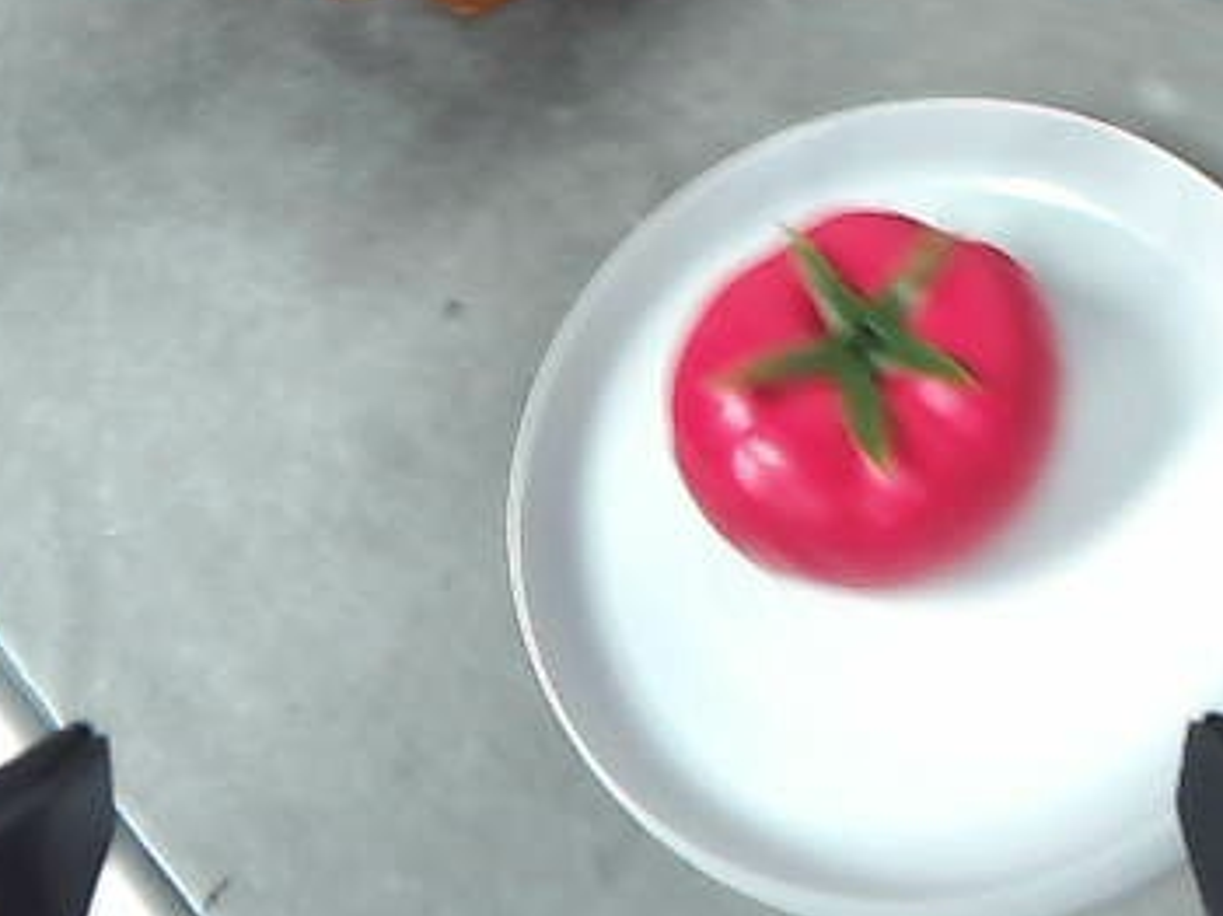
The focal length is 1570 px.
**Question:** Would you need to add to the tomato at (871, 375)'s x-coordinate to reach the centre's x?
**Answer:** no

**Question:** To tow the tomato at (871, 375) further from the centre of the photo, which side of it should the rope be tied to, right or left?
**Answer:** right

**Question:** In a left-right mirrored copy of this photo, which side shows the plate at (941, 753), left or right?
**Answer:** left

